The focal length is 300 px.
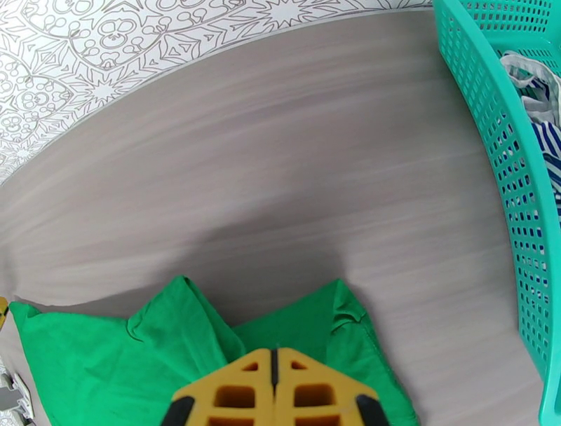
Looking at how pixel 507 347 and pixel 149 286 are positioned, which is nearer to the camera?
pixel 507 347

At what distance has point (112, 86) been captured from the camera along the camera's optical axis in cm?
29.9

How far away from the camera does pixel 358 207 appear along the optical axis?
0.218 m

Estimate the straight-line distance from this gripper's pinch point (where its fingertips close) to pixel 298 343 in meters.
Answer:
0.126

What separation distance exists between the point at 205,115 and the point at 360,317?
0.720 ft

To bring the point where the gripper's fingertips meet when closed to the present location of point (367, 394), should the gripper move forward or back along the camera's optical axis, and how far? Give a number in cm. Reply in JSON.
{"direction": "back", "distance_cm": 3.0}

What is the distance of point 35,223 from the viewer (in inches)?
12.76

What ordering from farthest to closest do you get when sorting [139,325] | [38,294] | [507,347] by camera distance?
[38,294], [139,325], [507,347]

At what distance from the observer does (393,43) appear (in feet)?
0.730

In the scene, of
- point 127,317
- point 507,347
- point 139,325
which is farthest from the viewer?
point 127,317

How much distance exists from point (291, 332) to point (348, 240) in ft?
0.269

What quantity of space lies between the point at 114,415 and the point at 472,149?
1.573 feet

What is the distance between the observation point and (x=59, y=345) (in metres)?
0.285

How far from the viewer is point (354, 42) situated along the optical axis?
23.2 cm

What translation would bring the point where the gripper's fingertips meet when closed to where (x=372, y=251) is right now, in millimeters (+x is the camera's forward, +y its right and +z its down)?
(122, 67, -22)

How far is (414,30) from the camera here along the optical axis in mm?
218

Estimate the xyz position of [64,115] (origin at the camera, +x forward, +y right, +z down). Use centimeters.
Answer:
(31.6, -31.0, -14.4)

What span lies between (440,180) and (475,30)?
124 millimetres

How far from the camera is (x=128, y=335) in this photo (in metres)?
0.253

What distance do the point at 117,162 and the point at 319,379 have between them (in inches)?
11.90

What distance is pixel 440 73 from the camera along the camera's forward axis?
209 millimetres

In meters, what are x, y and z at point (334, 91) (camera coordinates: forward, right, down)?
(0.231, 0.047, -0.106)

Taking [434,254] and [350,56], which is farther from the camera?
[350,56]

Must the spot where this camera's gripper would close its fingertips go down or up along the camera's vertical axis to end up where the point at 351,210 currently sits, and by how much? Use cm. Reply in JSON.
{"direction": "up", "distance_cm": 5.3}

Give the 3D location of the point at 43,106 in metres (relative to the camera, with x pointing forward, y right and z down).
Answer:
(0.274, -0.324, -0.150)

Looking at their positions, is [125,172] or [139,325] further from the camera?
[125,172]

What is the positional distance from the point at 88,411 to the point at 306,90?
19.23 inches
